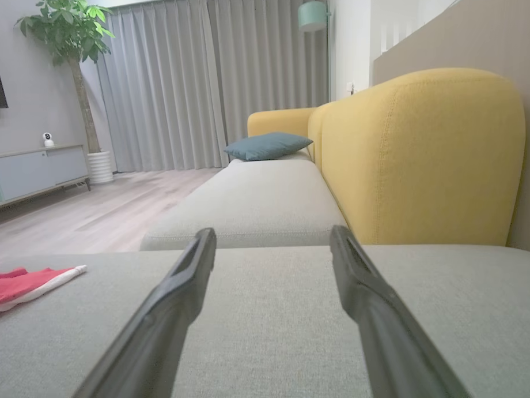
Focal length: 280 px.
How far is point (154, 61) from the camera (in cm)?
357.4
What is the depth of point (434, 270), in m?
0.403
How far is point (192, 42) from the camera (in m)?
3.472
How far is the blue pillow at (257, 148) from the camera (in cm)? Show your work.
Actual span ≈ 52.1 cm
Opposite edges: (230, 155), (307, 138)
Span in the image = √((307 − 230)² + (155 − 138)²) = 79 px
Depth = focal length × actual span / span in the image = 280 × 52.1 / 79 = 184.7 cm
